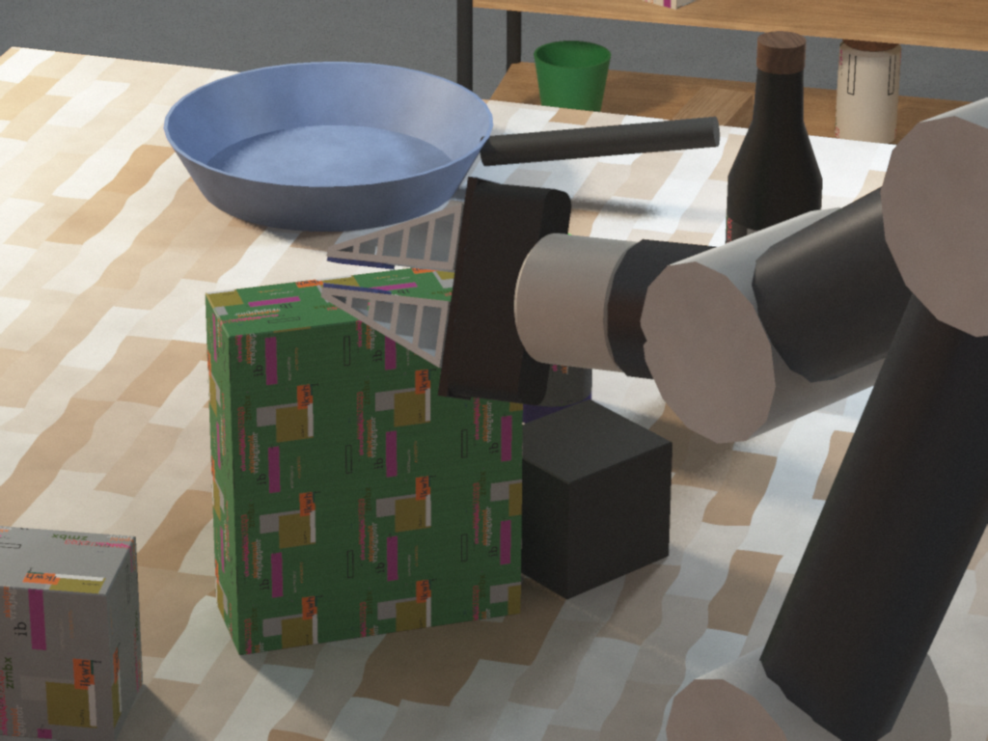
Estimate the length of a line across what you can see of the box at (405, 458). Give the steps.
Actual size ≈ 17.0 cm
Edges: (212, 465), (521, 454)
Size in the image = sqrt((521 - 212)^2 + (465 - 454)^2) = 309 px
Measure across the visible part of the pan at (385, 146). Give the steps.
Actual size ≈ 39.4 cm
Edges: (171, 146), (718, 146)
Size in the image = 718 - 171 = 547 px
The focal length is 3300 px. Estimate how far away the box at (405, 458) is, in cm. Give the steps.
Depth = focal length * actual size / size in the image = 3300 * 17.0 / 309 = 181.6 cm
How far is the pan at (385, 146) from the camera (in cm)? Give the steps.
Depth = focal length * actual size / size in the image = 3300 * 39.4 / 547 = 237.7 cm
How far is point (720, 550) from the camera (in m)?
1.93
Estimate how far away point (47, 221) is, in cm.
234.9
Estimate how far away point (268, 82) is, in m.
2.49
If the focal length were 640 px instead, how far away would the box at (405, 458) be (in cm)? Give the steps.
Depth = focal length * actual size / size in the image = 640 * 17.0 / 309 = 35.2 cm
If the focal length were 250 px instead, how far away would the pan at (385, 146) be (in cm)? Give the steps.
Depth = focal length * actual size / size in the image = 250 * 39.4 / 547 = 18.0 cm
